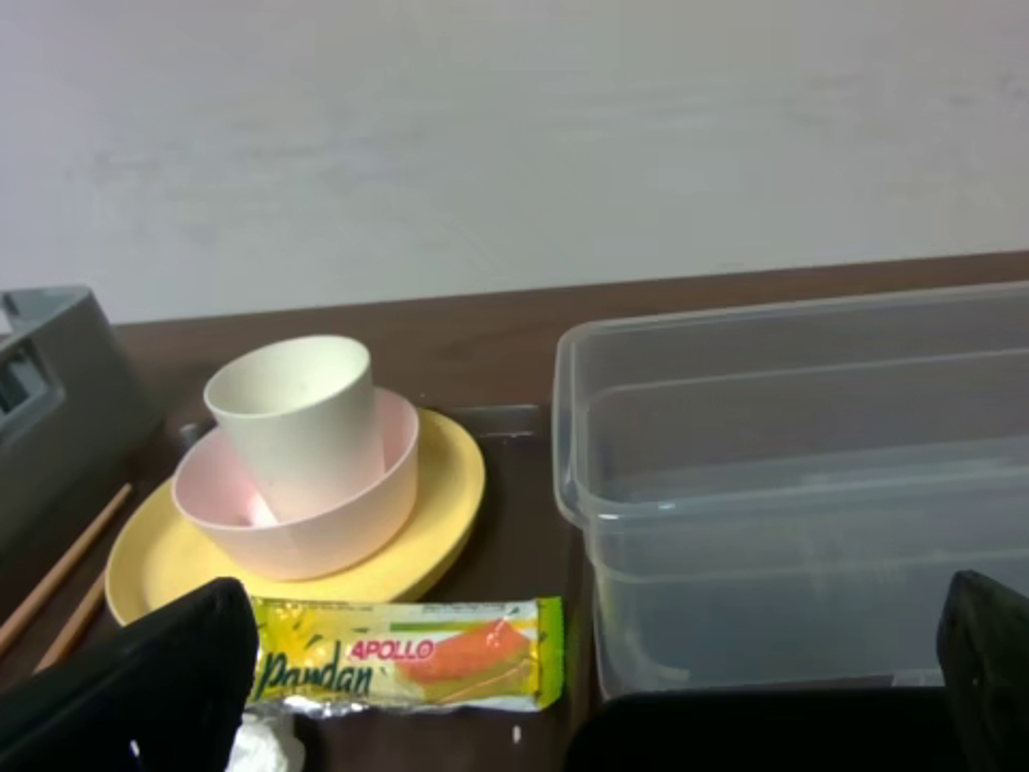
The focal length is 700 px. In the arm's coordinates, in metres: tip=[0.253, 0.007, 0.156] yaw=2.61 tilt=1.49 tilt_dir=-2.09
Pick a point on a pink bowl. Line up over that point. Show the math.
Pink bowl: at (316, 545)
Where the gripper would land: below the image
Offset right in the image: about -0.139 m
Offset up in the image: about 0.171 m
Image right, in the arm's axes = (cos(yaw), sin(yaw)) = (cos(2.61), sin(2.61)) = (-0.862, 0.507)
Image up, in the arm's axes = (-sin(yaw), cos(yaw)) = (-0.507, -0.862)
Move = offset right * image right + offset up * image up = -0.139 * (-0.862, 0.507) + 0.171 * (-0.507, -0.862) = (0.033, -0.218) m
Goal = tip + move = (0.253, 0.007) + (0.033, -0.218) = (0.286, -0.211) m
Length of the move = sqrt(0.033^2 + (-0.218)^2) = 0.220 m
Lined up before the move (within 0.02 m)? 0.220 >= 0.02, so no
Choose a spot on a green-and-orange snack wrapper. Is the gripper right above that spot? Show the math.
Green-and-orange snack wrapper: at (354, 657)
Where the gripper would land: below the image
Offset right in the image: about -0.108 m
Offset up in the image: about 0.116 m
Image right, in the arm's axes = (cos(yaw), sin(yaw)) = (cos(2.61), sin(2.61)) = (-0.862, 0.507)
Image up, in the arm's axes = (-sin(yaw), cos(yaw)) = (-0.507, -0.862)
Move = offset right * image right + offset up * image up = -0.108 * (-0.862, 0.507) + 0.116 * (-0.507, -0.862) = (0.034, -0.155) m
Goal = tip + move = (0.253, 0.007) + (0.034, -0.155) = (0.287, -0.148) m
Length of the move = sqrt(0.034^2 + (-0.155)^2) = 0.159 m
Lined up (within 0.02 m)? 0.159 >= 0.02, so no
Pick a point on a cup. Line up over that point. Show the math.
Cup: at (324, 419)
Where the gripper would land: below the image
Offset right in the image: about -0.124 m
Offset up in the image: about 0.188 m
Image right, in the arm's axes = (cos(yaw), sin(yaw)) = (cos(2.61), sin(2.61)) = (-0.862, 0.507)
Image up, in the arm's axes = (-sin(yaw), cos(yaw)) = (-0.507, -0.862)
Move = offset right * image right + offset up * image up = -0.124 * (-0.862, 0.507) + 0.188 * (-0.507, -0.862) = (0.012, -0.225) m
Goal = tip + move = (0.253, 0.007) + (0.012, -0.225) = (0.265, -0.218) m
Length of the move = sqrt(0.012^2 + (-0.225)^2) = 0.225 m
Lined up before the move (within 0.02 m)? 0.225 >= 0.02, so no
